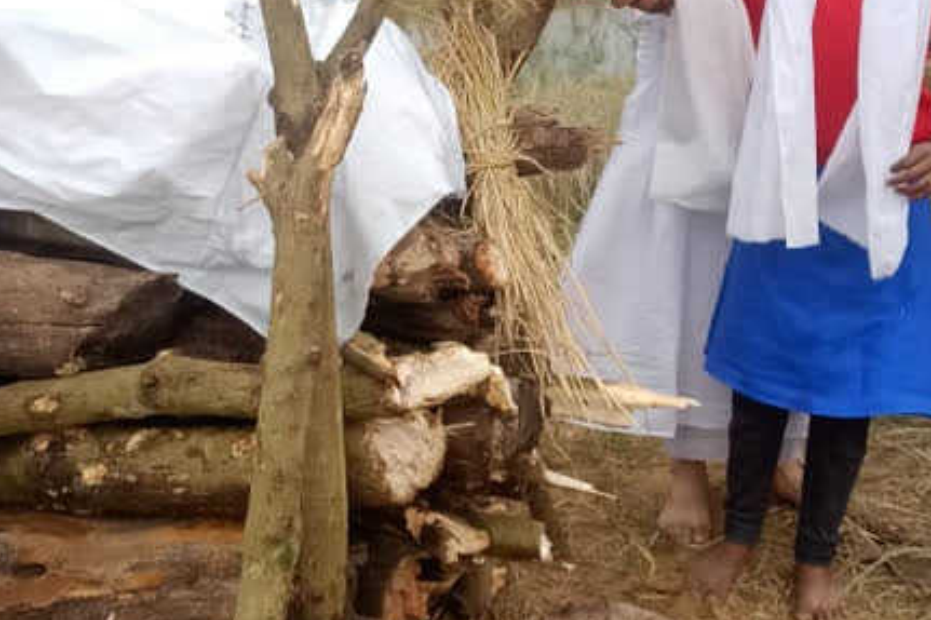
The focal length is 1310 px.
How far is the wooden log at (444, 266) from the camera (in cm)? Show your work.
Endpoints: (370, 288), (498, 265)
Real size ≈ 23.0 cm
Size in pixels = sqrt((498 - 370)^2 + (288 - 265)^2) = 130 px
Distance from the camera = focal length * real size / size in pixels = 1310 * 23.0 / 130 = 231.8 cm
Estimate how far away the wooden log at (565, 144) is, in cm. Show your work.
Endpoints: (515, 140), (605, 140)
Real size ≈ 19.7 cm
Size in pixels = 605 - 515 = 90 px
Distance from the camera = focal length * real size / size in pixels = 1310 * 19.7 / 90 = 286.7 cm
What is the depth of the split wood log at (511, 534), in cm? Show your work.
Endpoints: (469, 512), (552, 559)
Real size ≈ 17.9 cm
Size in pixels = sqrt((552 - 469)^2 + (559 - 512)^2) = 95 px
Distance from the camera = focal length * real size / size in pixels = 1310 * 17.9 / 95 = 246.8 cm
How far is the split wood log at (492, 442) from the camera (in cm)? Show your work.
Endpoints: (511, 377), (511, 486)
Real size ≈ 19.1 cm
Size in pixels = 486 - 377 = 109 px
Distance from the camera = focal length * real size / size in pixels = 1310 * 19.1 / 109 = 229.6 cm
